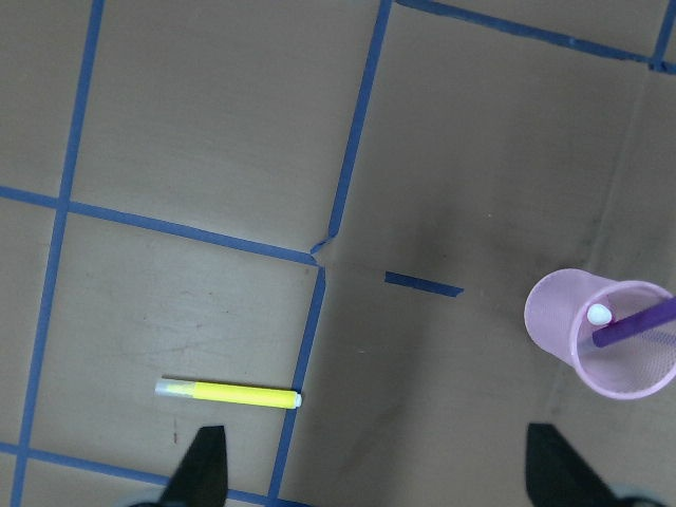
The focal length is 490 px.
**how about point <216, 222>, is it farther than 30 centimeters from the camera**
yes

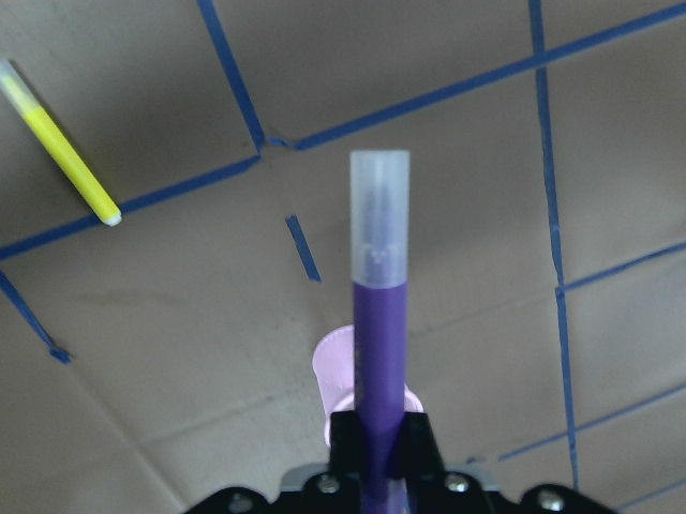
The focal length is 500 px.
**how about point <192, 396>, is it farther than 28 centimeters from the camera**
yes

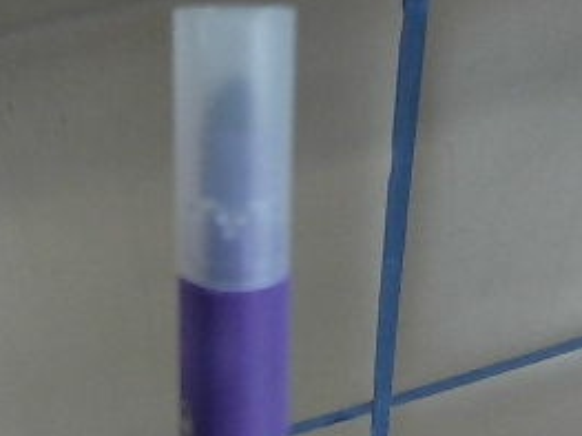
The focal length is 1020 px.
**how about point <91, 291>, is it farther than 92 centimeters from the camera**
no

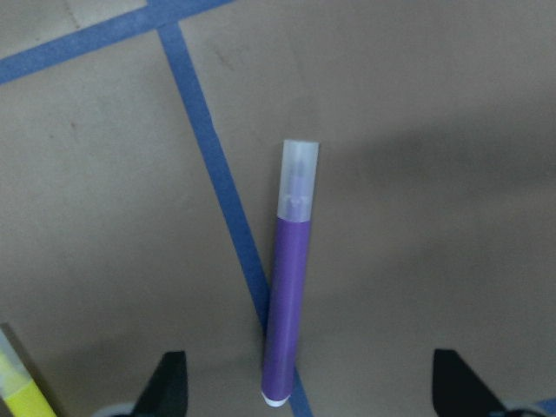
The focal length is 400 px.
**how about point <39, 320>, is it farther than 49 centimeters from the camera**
no

